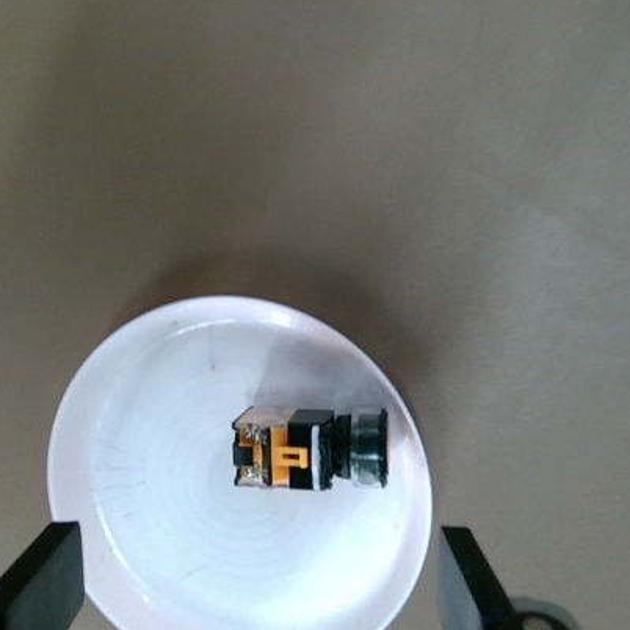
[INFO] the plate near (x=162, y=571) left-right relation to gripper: left
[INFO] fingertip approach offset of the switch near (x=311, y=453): 94 millimetres
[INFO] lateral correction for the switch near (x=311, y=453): right
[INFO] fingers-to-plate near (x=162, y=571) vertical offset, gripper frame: 87 millimetres down
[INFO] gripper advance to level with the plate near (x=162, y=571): 140 millimetres
